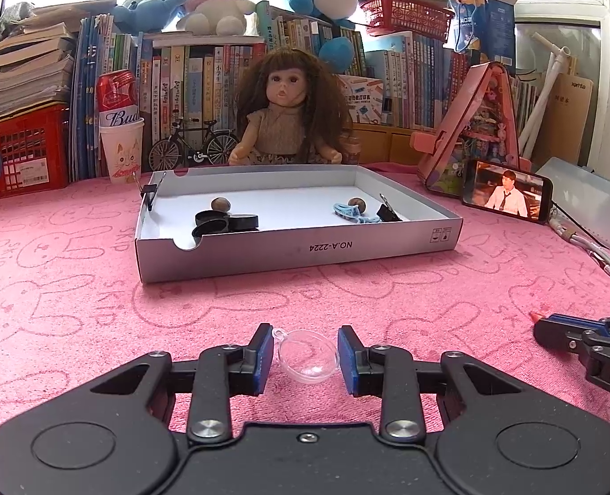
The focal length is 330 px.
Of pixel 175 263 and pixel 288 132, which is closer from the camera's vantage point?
pixel 175 263

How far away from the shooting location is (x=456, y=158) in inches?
19.81

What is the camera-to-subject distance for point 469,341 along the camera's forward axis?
0.642 feet

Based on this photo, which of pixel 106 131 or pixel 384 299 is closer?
pixel 384 299

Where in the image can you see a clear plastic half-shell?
(308, 358)

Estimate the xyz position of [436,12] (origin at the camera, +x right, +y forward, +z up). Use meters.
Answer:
(0.312, 0.602, 0.567)

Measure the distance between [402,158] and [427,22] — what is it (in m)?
0.356

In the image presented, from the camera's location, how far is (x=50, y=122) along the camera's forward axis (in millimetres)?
403

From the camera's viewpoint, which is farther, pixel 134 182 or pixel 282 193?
pixel 134 182

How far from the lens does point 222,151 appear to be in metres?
0.570

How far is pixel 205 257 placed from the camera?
229 mm

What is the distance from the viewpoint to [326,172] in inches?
19.07

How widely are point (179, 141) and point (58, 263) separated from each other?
0.366 m

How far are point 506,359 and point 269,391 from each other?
15.1 cm

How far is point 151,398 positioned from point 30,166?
1.939 ft

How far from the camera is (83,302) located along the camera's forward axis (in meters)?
0.195

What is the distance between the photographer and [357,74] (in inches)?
25.65

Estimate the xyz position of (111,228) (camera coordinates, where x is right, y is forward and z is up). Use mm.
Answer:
(-205, 310, 21)

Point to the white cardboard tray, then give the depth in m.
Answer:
(310, 250), 0.259 m
